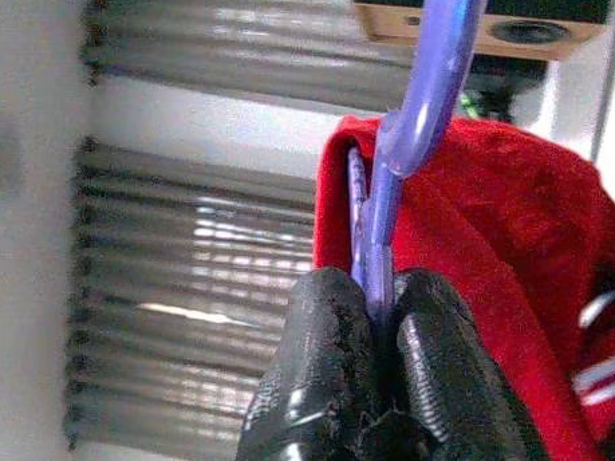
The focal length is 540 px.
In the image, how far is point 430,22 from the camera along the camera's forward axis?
0.06 meters

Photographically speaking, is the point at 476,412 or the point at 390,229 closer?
the point at 476,412

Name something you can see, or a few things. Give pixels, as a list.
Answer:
- purple hanger (421,74)

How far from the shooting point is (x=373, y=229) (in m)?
0.08

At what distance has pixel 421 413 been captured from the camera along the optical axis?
6.1 cm

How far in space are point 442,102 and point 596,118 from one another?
0.76 metres

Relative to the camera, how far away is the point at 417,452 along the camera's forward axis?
5.9 centimetres

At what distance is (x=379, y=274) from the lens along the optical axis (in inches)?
3.21

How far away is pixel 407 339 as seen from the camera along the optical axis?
0.07 m

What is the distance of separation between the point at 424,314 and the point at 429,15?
37mm

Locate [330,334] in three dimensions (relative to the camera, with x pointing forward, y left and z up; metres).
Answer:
(0.069, -0.003, -0.013)

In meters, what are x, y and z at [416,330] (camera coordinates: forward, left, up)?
(0.070, -0.014, -0.013)

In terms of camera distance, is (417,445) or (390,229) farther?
(390,229)

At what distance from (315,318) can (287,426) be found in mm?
17

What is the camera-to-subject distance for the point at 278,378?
0.07 meters

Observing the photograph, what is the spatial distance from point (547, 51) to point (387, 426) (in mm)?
947

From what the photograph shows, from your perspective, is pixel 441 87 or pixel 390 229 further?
pixel 390 229

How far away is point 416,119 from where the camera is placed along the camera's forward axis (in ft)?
0.21
